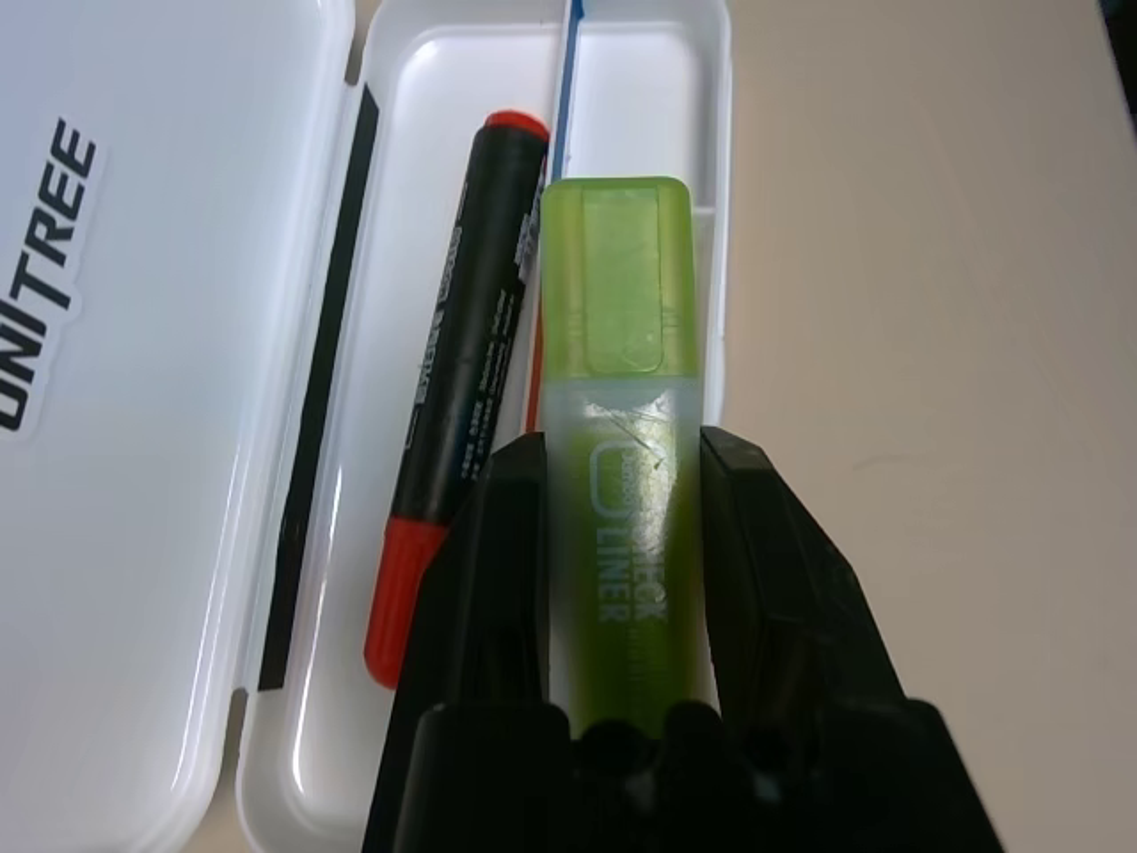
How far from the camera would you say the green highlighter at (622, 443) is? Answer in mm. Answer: 104 mm
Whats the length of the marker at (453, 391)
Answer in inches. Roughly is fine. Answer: 5 in
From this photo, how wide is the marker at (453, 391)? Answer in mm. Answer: 17 mm
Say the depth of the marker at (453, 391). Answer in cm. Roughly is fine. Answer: 14 cm
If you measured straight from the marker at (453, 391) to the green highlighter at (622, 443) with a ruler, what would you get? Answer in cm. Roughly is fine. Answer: 5 cm
